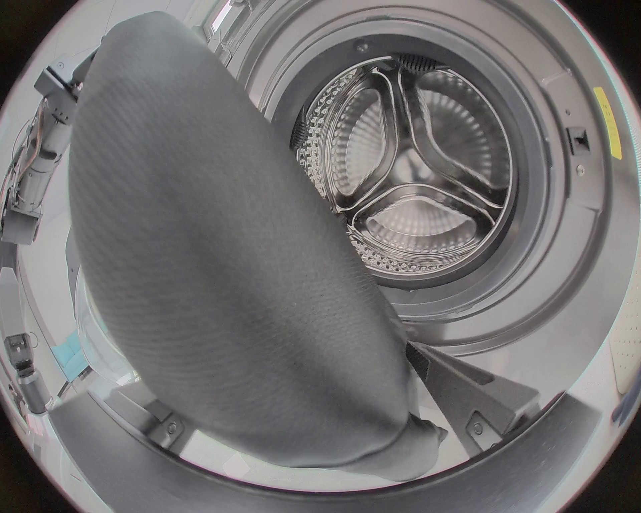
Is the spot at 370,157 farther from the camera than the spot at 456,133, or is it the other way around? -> spot at 370,157
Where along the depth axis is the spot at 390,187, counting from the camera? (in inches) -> 15.5
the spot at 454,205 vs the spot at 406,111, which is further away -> spot at 454,205
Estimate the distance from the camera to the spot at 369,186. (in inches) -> 16.8
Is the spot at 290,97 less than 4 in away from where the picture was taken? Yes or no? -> No.
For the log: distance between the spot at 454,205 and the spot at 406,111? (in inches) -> 9.3
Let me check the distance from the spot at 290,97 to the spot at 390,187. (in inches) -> 12.4
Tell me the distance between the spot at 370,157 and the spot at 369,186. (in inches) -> 2.9
